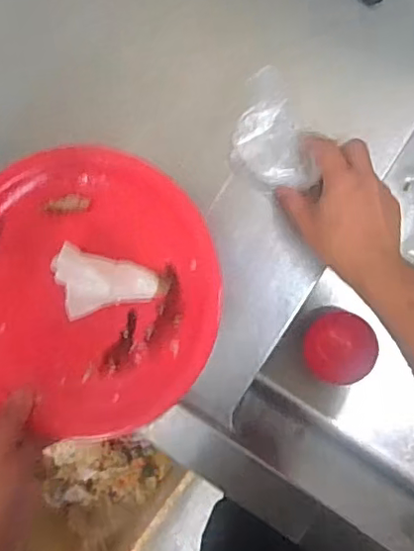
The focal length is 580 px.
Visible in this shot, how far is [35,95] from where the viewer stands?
0.579 m

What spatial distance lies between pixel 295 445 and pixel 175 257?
422 millimetres

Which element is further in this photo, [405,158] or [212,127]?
[405,158]

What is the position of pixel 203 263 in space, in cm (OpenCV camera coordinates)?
(-0.3, -1.1, 48.6)

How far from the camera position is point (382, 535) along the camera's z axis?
2.616 feet

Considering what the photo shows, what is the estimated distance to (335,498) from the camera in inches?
31.63

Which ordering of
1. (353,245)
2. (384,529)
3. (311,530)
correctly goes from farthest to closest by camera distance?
(384,529) → (311,530) → (353,245)

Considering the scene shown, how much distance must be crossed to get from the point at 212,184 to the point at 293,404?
1.210 ft

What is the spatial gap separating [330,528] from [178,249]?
0.318 m

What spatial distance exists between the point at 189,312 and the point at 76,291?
0.096 metres

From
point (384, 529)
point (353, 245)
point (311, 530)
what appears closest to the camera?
point (353, 245)

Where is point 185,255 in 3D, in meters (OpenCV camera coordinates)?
(-0.018, -0.017, 0.491)

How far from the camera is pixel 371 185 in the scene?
0.507 metres

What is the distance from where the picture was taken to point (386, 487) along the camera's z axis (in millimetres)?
813

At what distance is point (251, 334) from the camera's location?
1.991 ft

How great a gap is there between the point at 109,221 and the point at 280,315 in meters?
0.211

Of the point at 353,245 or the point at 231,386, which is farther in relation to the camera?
the point at 231,386

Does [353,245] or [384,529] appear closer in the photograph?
[353,245]

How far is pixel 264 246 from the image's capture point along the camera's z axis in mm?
598

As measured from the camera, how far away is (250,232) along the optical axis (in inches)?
23.50

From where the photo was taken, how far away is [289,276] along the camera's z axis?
599mm

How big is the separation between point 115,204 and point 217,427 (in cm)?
25.5

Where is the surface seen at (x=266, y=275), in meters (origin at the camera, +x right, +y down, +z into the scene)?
(0.062, -0.001, 0.602)
